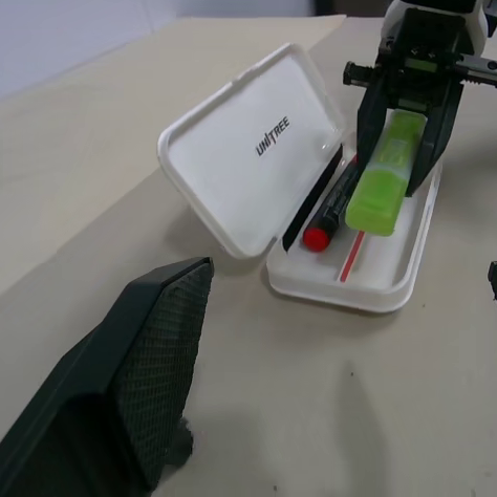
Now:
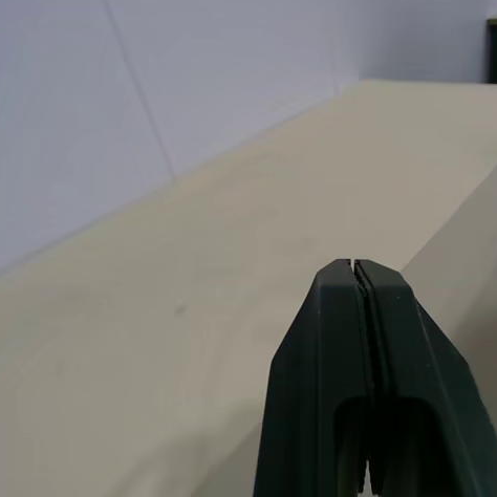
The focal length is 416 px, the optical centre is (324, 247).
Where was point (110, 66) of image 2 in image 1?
out of view
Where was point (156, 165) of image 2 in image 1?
out of view
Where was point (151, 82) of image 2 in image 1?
out of view
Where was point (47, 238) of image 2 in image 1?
out of view
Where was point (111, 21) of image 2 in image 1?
out of view
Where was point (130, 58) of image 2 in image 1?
out of view
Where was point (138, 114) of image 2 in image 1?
out of view
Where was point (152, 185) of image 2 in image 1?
out of view
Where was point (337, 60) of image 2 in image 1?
out of view
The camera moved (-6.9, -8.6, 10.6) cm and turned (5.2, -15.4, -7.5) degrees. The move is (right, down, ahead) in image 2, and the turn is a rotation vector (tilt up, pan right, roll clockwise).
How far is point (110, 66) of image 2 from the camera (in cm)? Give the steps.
In image 1: out of view, so can't triangulate
Estimated depth: about 52.4 cm
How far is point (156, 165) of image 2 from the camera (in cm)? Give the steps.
In image 1: out of view, so can't triangulate
Estimated depth: about 60.4 cm
